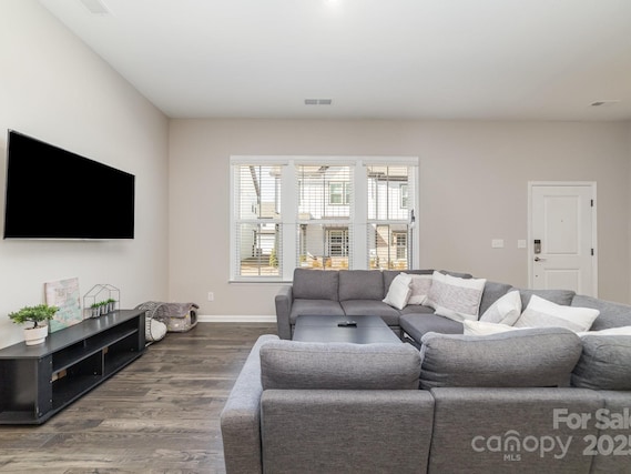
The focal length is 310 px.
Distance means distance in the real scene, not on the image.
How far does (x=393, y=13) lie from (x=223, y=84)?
1.97m

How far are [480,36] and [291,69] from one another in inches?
69.0

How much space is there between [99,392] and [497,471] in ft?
8.92

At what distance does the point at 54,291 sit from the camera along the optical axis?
2455mm

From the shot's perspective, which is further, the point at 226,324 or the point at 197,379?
the point at 226,324

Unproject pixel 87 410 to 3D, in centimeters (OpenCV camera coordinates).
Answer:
(-161, 122, 218)

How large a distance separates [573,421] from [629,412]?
21 cm

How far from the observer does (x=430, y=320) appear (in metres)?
2.90

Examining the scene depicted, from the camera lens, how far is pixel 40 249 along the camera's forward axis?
7.75 ft

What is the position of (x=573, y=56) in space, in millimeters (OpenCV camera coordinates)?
(2473, -1731, 3006)

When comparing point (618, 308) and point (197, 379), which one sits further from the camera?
point (197, 379)

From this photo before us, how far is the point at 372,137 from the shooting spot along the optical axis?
15.1 ft

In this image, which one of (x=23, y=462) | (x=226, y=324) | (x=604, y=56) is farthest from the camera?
(x=226, y=324)

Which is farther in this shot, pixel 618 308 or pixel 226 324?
pixel 226 324

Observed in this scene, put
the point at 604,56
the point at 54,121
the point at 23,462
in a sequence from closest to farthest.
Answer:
1. the point at 23,462
2. the point at 54,121
3. the point at 604,56

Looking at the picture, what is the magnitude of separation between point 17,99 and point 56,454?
2.33 metres

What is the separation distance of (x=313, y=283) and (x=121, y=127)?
9.23 ft

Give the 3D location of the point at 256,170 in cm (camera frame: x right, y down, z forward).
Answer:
(-87, -99, 461)

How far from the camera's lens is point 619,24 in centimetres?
256

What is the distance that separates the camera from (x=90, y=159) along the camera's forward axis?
2778 millimetres

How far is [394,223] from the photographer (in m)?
4.66

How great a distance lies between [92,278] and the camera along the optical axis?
293 centimetres

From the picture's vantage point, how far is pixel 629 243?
4.58 meters
